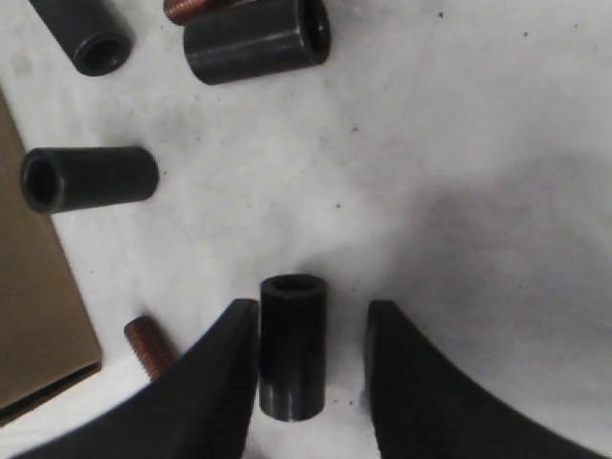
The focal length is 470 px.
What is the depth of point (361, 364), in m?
0.13
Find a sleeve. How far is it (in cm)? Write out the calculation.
Pixel: (294, 349)
Endpoints: (291, 421), (294, 275)
Apparent size = √((294 - 291)² + (421 - 275)²) = 146 px
True size ≈ 3.6 cm
Depth = focal length × true size / apparent size = 470 × 3.6 / 146 = 11.6 cm
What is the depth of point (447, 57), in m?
0.11
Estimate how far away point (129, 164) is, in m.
0.14
